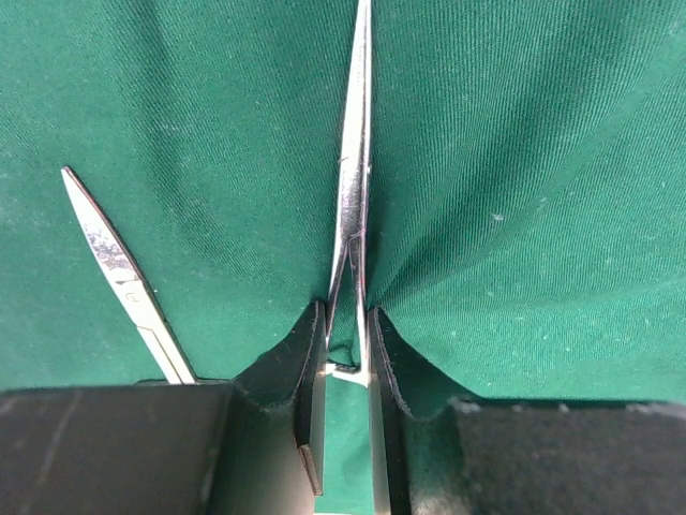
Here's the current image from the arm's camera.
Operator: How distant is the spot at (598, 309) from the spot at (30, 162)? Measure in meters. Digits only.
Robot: 0.18
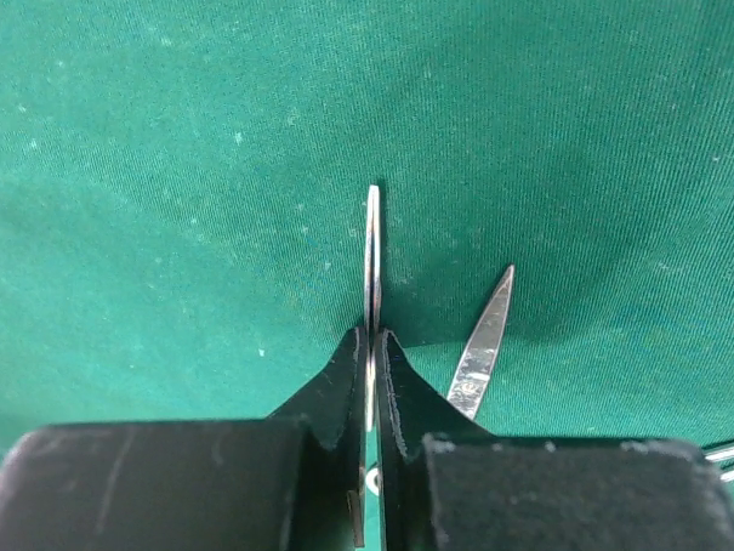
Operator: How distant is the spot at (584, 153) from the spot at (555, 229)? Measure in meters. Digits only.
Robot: 0.02
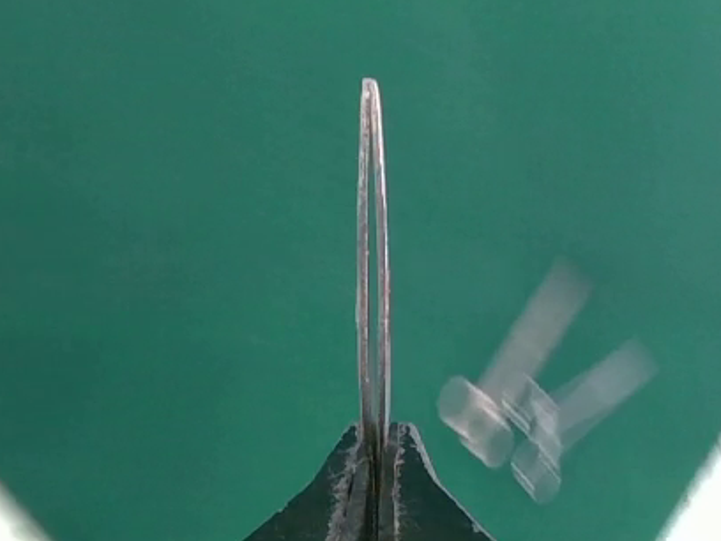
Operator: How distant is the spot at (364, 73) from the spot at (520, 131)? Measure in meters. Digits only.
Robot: 0.11
